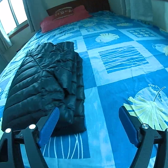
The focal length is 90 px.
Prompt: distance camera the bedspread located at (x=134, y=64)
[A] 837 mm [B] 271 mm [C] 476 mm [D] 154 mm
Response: [B] 271 mm

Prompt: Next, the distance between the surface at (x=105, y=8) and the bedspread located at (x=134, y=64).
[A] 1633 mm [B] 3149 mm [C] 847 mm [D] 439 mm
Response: [A] 1633 mm

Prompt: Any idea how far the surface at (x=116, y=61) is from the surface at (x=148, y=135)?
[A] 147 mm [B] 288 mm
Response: [B] 288 mm

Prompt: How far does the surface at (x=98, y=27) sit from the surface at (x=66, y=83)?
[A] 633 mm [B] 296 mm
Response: [A] 633 mm

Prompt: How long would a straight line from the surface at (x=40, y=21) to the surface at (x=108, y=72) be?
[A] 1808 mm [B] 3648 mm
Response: [A] 1808 mm

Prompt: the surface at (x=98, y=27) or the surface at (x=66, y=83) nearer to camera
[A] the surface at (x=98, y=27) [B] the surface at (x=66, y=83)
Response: [B] the surface at (x=66, y=83)

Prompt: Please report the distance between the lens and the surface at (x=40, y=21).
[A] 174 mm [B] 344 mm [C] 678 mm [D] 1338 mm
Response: [D] 1338 mm

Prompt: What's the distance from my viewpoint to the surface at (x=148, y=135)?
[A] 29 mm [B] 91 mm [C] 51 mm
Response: [C] 51 mm

